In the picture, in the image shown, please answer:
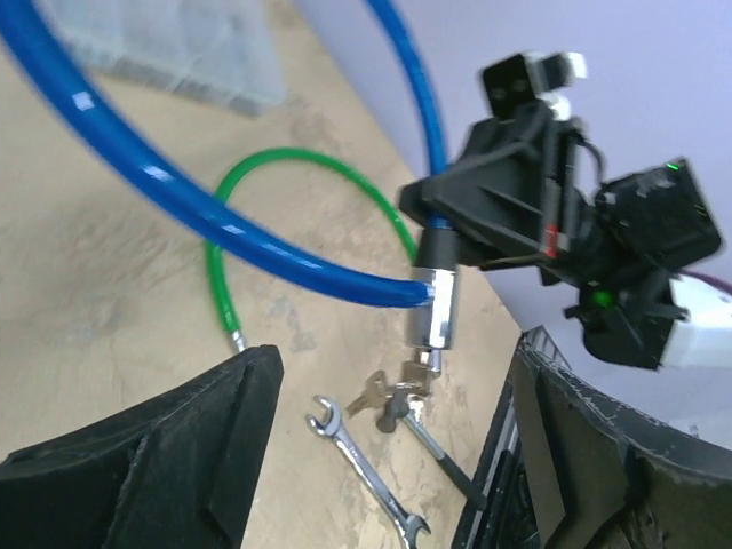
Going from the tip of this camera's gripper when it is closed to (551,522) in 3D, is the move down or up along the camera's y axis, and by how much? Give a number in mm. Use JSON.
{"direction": "down", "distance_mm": 28}

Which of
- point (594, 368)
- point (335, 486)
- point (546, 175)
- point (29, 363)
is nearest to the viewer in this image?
point (546, 175)

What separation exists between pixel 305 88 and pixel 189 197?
512 millimetres

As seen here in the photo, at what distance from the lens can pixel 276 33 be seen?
618mm

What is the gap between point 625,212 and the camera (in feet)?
1.077

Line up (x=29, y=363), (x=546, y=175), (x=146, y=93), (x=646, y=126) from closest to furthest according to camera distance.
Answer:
(x=546, y=175) → (x=29, y=363) → (x=146, y=93) → (x=646, y=126)

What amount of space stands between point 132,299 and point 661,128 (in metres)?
0.610

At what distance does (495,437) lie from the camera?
0.595 metres

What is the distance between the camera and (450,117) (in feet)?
2.298

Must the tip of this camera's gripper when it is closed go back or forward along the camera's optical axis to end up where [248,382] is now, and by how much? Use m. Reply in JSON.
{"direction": "back", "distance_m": 0.023}

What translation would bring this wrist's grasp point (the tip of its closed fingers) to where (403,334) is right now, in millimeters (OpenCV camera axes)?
(35, 43, 412)

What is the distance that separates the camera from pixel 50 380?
309 mm

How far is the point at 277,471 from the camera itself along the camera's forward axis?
15.01 inches

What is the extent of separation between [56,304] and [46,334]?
2.0cm

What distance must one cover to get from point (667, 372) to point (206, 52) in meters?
0.763

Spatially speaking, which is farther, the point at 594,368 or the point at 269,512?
the point at 594,368

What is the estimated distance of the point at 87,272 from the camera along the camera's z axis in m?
0.348

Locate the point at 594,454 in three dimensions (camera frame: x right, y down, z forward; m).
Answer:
(0.038, 0.030, 0.078)

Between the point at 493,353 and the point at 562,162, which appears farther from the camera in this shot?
the point at 493,353

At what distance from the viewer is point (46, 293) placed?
32.6cm

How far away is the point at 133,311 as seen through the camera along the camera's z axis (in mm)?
359

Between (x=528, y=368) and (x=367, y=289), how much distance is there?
0.082 metres

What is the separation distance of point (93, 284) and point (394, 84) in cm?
51.2

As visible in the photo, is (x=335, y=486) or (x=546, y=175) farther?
(x=335, y=486)

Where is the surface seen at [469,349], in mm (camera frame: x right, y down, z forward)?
(136, 98, 632)

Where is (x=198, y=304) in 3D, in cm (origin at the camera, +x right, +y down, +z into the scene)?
(-12.7, 2.3, 39.4)

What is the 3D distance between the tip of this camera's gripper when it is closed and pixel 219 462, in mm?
59
